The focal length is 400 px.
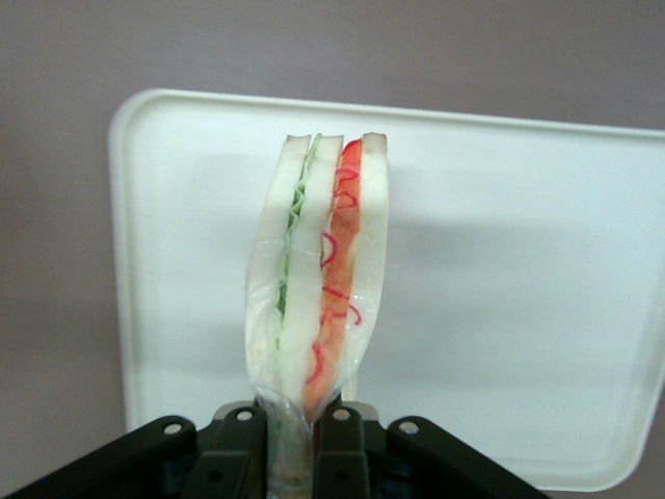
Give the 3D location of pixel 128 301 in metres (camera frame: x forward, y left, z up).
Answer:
(0.275, 0.142, -0.032)

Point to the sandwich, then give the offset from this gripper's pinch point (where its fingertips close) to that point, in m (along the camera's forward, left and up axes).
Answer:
[318,300], offset (-0.025, -0.006, 0.037)

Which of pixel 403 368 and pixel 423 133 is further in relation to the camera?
pixel 403 368

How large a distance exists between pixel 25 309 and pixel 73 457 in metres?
0.12

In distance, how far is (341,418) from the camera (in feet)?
0.38

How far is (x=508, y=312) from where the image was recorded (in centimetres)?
28.3

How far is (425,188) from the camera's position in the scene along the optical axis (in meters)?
0.26

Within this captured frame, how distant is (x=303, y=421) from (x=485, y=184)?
0.20m

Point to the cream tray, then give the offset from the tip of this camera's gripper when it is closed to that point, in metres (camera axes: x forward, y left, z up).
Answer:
(500, 292), offset (0.116, -0.127, 0.026)

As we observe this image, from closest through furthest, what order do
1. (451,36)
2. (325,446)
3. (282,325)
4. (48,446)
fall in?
(325,446) → (282,325) → (451,36) → (48,446)

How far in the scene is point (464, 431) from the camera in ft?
1.00

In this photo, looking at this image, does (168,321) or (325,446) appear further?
(168,321)

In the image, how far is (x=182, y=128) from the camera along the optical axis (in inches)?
9.82

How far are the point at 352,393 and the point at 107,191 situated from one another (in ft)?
0.71

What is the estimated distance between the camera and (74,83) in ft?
0.80

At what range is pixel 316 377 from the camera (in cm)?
12.7

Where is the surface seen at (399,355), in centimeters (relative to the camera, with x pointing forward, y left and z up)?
(28.8, -4.6, -7.2)

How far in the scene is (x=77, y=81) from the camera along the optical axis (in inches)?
9.54

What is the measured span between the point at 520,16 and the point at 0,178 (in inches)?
13.26
